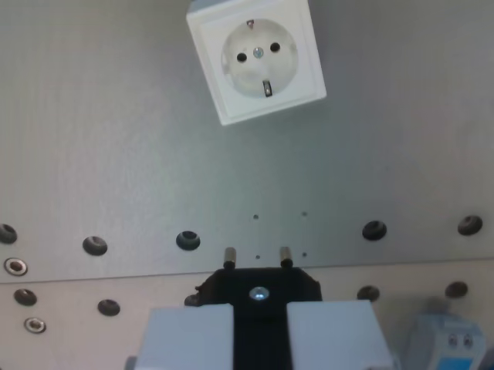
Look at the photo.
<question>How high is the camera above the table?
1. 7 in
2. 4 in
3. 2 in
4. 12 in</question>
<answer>4.</answer>
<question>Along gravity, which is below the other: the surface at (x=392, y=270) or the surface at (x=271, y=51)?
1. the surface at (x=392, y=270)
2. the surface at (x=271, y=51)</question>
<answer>1.</answer>
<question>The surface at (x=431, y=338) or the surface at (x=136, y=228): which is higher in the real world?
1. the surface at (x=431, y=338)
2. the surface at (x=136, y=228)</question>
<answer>1.</answer>
